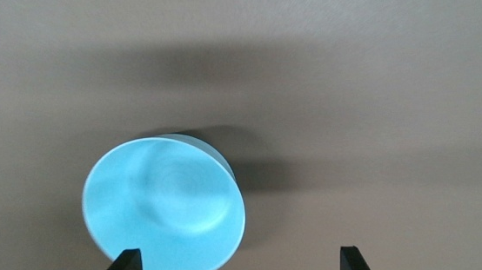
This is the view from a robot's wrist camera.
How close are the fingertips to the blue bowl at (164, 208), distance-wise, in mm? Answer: 150 mm.
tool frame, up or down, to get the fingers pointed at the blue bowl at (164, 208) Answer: Down.
